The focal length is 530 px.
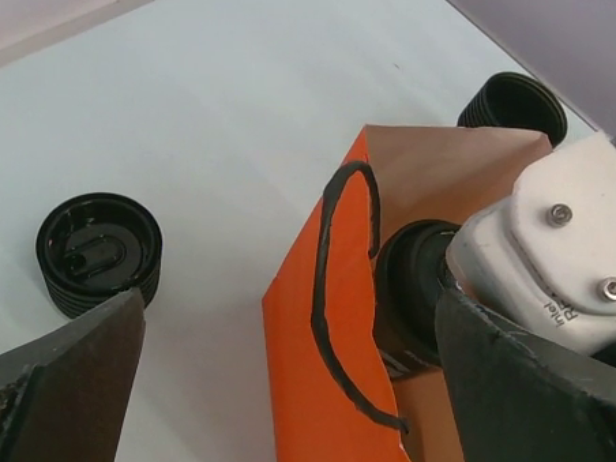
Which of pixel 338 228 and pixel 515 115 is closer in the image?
pixel 338 228

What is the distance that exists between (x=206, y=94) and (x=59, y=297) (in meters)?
0.284

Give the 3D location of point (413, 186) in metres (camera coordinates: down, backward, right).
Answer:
(-0.027, -0.321, 0.063)

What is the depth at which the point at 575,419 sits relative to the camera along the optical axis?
0.078m

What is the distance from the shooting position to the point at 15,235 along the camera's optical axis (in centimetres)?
45.3

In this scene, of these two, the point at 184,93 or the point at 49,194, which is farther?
the point at 184,93

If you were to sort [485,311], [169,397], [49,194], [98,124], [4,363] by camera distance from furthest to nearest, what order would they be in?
[98,124] → [49,194] → [169,397] → [485,311] → [4,363]

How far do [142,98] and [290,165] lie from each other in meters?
0.171

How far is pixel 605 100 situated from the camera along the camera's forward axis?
780 mm

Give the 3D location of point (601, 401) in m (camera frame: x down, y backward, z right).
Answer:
(0.024, -0.075, 0.041)

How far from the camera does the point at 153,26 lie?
1.985ft

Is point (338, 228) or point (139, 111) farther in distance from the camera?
point (139, 111)

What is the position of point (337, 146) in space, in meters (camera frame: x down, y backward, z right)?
(-0.094, -0.600, 0.032)

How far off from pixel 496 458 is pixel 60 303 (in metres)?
0.379

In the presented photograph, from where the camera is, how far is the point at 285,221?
537 millimetres

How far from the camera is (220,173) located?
54.1 cm

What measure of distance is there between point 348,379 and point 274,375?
0.204 m

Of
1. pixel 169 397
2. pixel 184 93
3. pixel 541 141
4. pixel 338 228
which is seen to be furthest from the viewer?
pixel 184 93

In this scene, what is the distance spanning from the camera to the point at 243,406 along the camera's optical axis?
1.454 ft

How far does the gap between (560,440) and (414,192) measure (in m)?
0.252

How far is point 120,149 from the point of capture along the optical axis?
52.1cm

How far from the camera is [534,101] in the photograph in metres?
0.530

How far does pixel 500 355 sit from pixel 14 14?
0.583m
